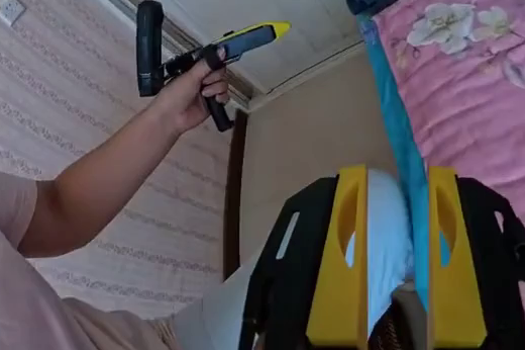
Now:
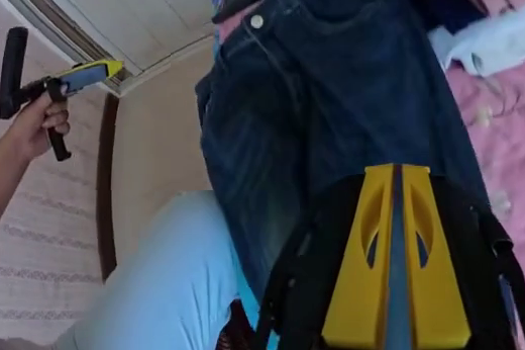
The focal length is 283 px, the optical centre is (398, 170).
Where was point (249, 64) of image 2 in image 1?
moved
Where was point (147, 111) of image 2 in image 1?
[277, 125]
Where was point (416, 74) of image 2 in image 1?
moved
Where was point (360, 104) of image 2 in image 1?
moved
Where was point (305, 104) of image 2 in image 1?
moved
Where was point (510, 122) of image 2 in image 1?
out of view
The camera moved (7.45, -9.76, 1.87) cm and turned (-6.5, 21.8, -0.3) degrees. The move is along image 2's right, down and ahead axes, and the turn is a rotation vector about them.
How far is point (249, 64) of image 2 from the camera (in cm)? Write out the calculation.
Same point in image 1: it moved, so can't triangulate
Depth ≈ 26.6 cm
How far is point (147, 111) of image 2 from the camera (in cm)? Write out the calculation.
Same point in image 1: (277, 125)
Lens distortion: too large to triangulate
Depth ≈ 96.1 cm
